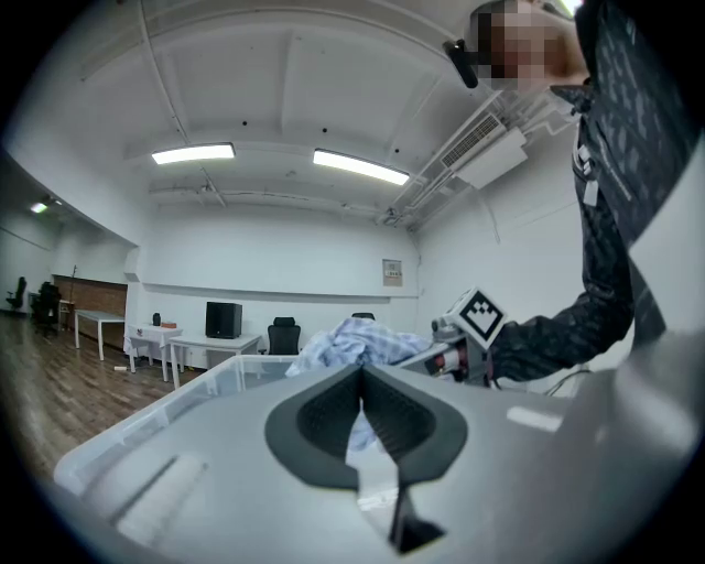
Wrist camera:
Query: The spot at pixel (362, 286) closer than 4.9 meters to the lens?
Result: yes
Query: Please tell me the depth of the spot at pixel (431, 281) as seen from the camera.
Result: 3.12 meters
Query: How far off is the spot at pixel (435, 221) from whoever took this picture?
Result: 3.06 meters
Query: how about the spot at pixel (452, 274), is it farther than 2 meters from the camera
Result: yes
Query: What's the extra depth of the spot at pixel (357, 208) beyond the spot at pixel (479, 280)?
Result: 0.64 meters
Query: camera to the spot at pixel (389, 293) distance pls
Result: 3.22 meters
